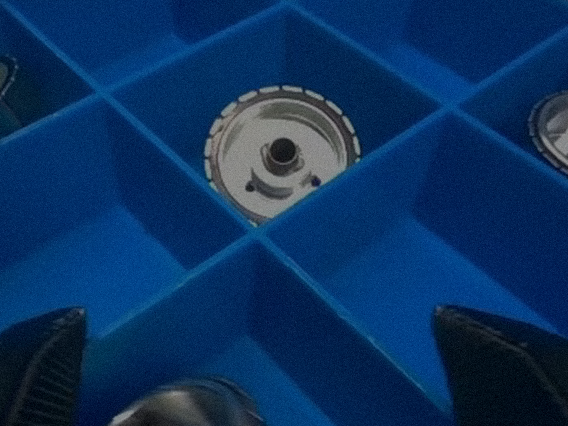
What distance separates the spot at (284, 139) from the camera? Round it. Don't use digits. Sixteen centimetres
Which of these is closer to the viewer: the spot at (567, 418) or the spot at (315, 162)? The spot at (567, 418)
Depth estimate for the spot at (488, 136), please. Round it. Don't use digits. Fifteen centimetres
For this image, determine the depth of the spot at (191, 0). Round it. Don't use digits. Twenty centimetres
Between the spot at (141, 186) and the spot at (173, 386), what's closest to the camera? The spot at (173, 386)
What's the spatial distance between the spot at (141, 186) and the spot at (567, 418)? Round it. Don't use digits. Eleven centimetres
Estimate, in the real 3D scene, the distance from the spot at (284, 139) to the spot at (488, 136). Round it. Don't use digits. Five centimetres
